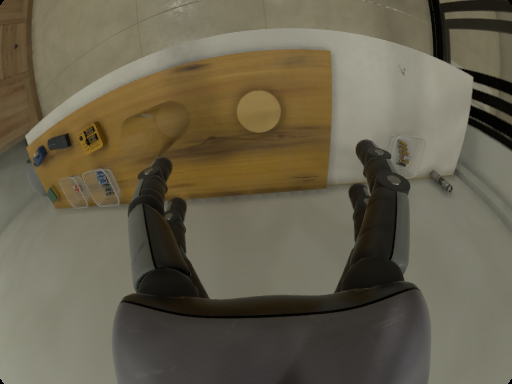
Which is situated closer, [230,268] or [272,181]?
[230,268]

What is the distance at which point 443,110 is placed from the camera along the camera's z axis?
38.0 centimetres

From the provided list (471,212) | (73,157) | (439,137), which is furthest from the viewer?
(73,157)

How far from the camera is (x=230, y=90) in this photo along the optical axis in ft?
1.30

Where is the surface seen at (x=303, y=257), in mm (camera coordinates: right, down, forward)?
(95, 131, 359)

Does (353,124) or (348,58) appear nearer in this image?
(348,58)

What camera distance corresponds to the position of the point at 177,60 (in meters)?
0.36

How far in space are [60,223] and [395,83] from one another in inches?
52.80

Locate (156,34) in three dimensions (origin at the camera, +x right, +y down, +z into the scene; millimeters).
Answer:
(-464, -735, 588)

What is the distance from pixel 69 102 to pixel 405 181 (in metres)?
0.83

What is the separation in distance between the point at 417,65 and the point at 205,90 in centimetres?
60.4

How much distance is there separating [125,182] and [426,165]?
3.516ft

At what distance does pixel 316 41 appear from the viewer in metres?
0.33

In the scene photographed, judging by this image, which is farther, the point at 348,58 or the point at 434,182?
the point at 434,182

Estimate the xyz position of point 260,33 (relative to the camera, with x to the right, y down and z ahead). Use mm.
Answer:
(10, -361, 330)

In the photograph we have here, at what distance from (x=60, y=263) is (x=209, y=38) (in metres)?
0.78

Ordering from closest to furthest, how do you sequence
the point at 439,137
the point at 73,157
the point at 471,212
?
the point at 471,212, the point at 439,137, the point at 73,157

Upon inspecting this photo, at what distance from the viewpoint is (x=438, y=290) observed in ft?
0.71

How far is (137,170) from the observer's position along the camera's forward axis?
51.3 centimetres

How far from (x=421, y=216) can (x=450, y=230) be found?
0.11m

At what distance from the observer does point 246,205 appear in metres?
0.52

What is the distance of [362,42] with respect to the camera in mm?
319

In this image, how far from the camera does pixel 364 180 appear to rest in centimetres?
54.7
